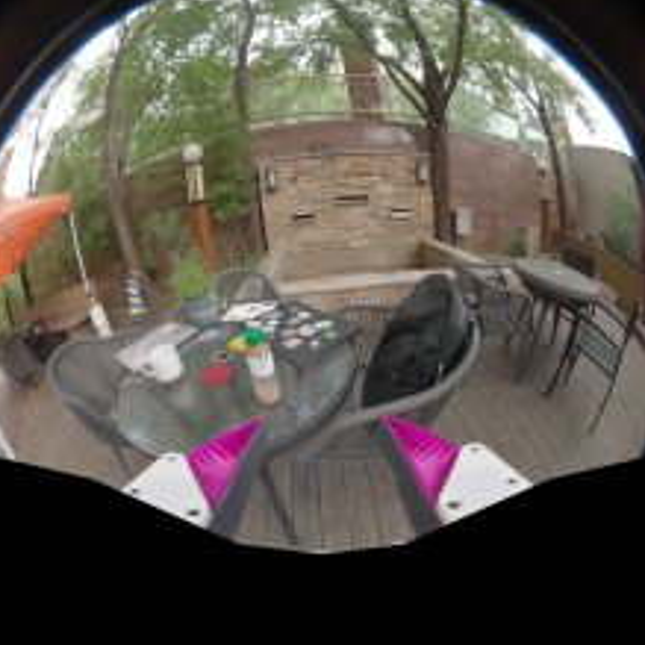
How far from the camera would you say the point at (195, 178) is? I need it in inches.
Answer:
89.1 in
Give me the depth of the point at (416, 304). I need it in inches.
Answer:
28.0 in
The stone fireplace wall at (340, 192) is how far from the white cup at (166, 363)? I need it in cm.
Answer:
342.0 cm
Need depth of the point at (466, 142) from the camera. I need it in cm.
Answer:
303.1 cm
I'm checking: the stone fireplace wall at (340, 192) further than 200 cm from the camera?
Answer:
yes
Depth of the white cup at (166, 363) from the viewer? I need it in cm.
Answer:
58.4 cm
